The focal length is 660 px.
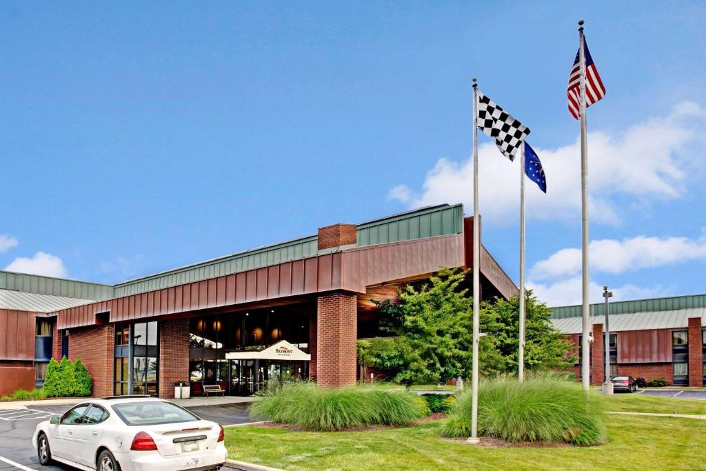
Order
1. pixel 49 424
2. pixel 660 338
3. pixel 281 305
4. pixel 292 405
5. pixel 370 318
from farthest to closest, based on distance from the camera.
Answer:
pixel 660 338 → pixel 370 318 → pixel 281 305 → pixel 292 405 → pixel 49 424

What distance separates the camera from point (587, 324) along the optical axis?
1761cm

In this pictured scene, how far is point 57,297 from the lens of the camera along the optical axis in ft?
182

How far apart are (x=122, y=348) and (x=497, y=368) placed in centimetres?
2056

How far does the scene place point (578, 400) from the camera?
1538 cm

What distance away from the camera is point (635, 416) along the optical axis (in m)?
20.7

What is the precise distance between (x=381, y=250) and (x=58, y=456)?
13.3 m

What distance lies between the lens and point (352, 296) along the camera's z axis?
2197 centimetres

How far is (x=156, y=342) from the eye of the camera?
3603 centimetres

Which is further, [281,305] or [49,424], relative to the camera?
[281,305]

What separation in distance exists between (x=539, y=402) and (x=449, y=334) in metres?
8.02

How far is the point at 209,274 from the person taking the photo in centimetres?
4991

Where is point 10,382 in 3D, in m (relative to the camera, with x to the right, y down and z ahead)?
(-20.31, 8.71, 39.00)

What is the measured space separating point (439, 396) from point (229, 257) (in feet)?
91.5

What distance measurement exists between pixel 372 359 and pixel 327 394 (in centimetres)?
528

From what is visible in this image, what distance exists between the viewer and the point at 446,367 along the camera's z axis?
23391mm

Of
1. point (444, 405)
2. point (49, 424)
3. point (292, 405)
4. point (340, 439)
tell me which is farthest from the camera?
point (444, 405)

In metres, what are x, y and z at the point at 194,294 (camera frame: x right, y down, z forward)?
(-6.85, 2.56, 28.33)

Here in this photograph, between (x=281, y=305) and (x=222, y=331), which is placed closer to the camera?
(x=281, y=305)

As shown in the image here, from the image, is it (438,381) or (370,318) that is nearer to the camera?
(438,381)

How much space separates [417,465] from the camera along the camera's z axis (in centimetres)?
1220

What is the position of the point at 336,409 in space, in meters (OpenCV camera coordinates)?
(-0.45, 4.64, 17.48)

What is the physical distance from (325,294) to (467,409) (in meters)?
7.13
